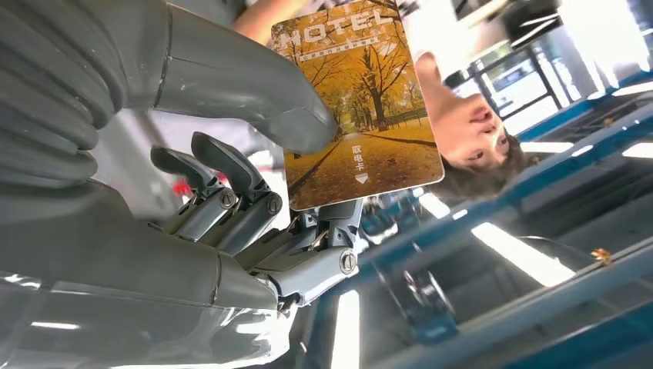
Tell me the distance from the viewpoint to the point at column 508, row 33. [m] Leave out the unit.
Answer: 2.57
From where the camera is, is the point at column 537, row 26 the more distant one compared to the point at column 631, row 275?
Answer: Yes
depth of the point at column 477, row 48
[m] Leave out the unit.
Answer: 2.67
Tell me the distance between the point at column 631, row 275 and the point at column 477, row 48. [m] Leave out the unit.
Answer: 1.92
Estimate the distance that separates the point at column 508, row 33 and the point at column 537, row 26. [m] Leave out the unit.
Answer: 0.21
